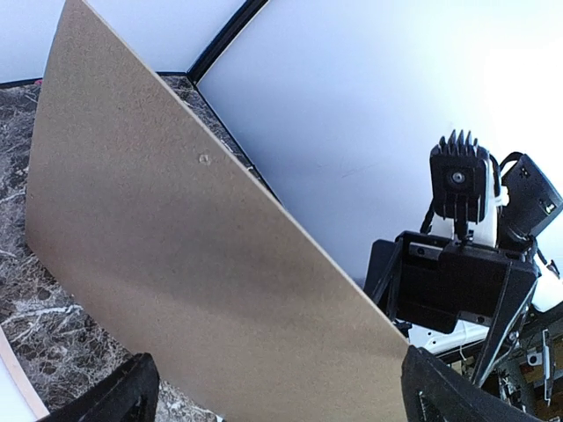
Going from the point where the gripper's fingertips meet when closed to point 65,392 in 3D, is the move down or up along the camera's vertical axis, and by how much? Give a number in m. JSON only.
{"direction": "down", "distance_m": 0.136}

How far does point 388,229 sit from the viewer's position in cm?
64.7

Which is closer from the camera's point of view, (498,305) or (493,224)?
(498,305)

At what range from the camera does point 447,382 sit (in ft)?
0.209

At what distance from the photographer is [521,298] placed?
127 millimetres

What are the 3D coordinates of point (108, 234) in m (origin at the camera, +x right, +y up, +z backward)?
(-0.110, -0.015, -0.180)

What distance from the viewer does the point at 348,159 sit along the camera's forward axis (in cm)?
64.4

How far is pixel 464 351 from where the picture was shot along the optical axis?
23.88 inches

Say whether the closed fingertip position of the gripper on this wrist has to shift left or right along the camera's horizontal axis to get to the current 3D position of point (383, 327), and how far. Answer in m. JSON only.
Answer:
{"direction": "right", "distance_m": 0.051}

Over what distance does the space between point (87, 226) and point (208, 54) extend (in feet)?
2.164

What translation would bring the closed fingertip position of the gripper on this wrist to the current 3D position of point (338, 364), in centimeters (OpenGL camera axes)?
(3.5, -3.5, -6.6)

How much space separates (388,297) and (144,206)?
0.169 metres

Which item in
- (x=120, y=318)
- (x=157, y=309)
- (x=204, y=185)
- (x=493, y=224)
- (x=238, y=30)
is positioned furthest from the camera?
(x=238, y=30)

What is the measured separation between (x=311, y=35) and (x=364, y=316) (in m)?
0.637

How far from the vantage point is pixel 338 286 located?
0.130 m

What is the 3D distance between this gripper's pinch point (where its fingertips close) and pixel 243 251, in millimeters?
62

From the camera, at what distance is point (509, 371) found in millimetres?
2608

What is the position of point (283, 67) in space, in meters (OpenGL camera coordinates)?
(0.022, 0.336, -0.645)

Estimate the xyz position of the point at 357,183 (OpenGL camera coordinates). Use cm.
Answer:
(18.5, 6.4, -65.0)

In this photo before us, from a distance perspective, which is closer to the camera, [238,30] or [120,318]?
[120,318]

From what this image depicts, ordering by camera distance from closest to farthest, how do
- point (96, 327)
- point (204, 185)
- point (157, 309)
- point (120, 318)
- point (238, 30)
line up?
point (204, 185), point (157, 309), point (120, 318), point (96, 327), point (238, 30)

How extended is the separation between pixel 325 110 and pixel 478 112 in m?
0.328

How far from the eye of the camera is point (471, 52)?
44.5 cm

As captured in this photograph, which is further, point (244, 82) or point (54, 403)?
point (244, 82)

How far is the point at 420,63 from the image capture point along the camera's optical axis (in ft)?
1.659

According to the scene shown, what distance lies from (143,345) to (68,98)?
238 millimetres
